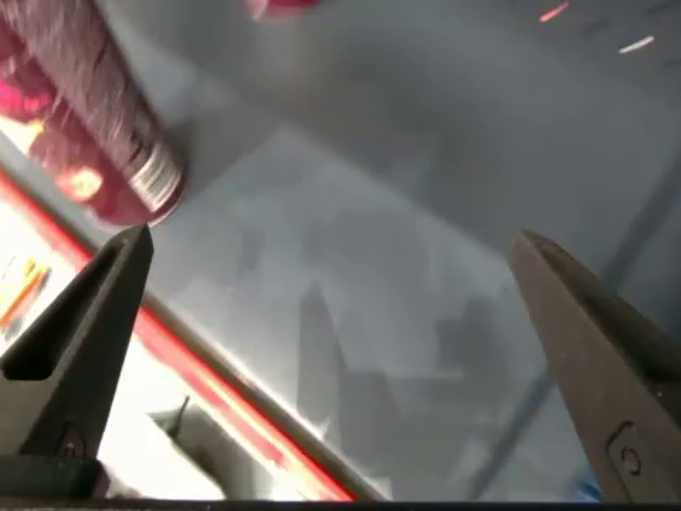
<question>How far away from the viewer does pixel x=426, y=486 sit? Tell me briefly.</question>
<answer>Somewhere near 22.0 centimeters.</answer>
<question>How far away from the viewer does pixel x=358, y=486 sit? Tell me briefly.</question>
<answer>Somewhere near 22.1 centimeters.</answer>
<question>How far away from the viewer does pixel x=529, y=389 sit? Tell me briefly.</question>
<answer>Somewhere near 23.8 centimeters.</answer>
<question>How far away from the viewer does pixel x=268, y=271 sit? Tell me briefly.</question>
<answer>Somewhere near 26.5 centimeters.</answer>
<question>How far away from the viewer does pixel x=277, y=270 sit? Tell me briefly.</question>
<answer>Somewhere near 26.5 centimeters.</answer>
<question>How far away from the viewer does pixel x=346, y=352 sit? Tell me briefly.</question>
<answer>Somewhere near 24.6 centimeters.</answer>
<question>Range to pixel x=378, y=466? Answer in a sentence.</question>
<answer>The camera is 22.3 centimeters from pixel x=378, y=466.</answer>
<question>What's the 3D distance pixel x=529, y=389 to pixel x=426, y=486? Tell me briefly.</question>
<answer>approx 7.0 centimeters</answer>
